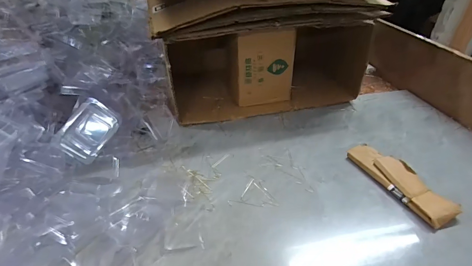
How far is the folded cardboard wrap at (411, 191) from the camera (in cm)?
51.4
